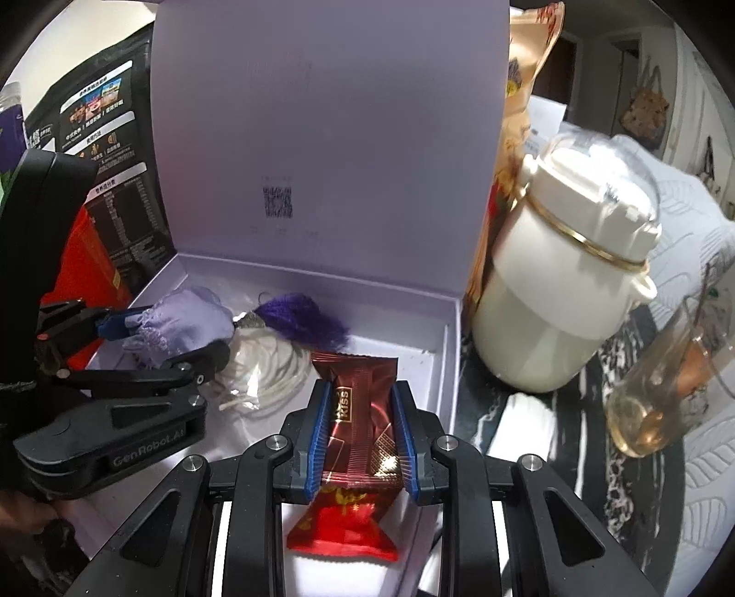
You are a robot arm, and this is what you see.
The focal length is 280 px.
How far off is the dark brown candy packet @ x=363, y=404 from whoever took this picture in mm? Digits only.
109
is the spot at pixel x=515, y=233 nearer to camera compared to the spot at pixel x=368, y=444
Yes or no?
No
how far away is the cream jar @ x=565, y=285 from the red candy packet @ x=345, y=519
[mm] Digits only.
147
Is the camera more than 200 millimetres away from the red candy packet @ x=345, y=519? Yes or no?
No
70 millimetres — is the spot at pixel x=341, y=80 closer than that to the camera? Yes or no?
No
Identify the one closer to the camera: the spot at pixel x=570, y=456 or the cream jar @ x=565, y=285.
cream jar @ x=565, y=285
